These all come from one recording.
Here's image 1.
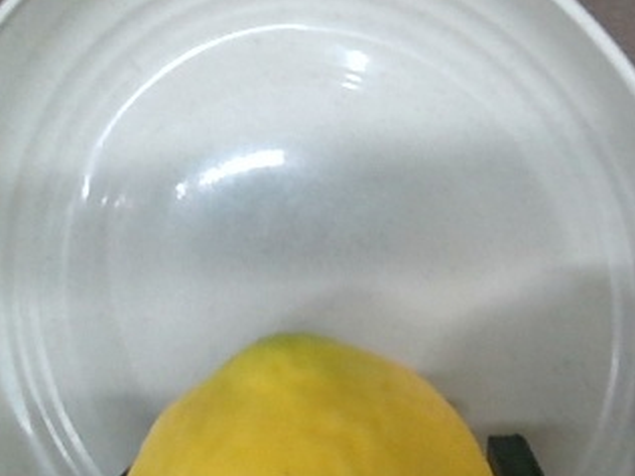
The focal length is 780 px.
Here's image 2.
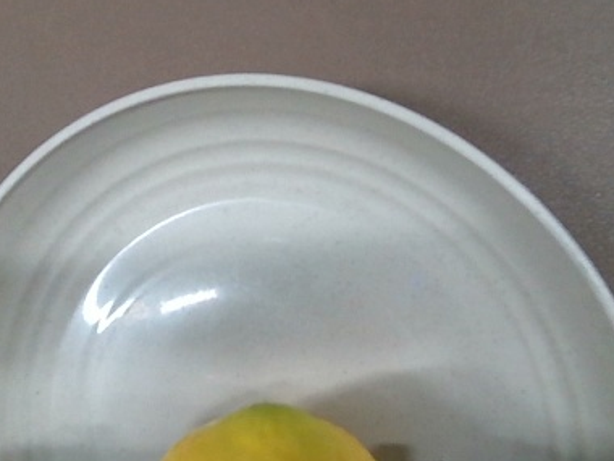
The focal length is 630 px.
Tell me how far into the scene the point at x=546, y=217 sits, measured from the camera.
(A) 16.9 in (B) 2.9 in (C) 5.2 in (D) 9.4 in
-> (C) 5.2 in
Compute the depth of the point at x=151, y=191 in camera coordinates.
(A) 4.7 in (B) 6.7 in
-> (B) 6.7 in
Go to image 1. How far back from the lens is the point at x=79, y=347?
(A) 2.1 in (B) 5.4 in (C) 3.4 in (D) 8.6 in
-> (D) 8.6 in
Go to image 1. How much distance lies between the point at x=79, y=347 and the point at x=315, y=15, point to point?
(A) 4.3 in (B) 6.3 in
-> (A) 4.3 in
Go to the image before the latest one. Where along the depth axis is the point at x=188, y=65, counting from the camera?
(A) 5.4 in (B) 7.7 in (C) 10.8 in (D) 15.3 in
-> (B) 7.7 in
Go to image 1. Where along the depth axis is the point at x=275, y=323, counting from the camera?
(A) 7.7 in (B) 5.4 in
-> (A) 7.7 in
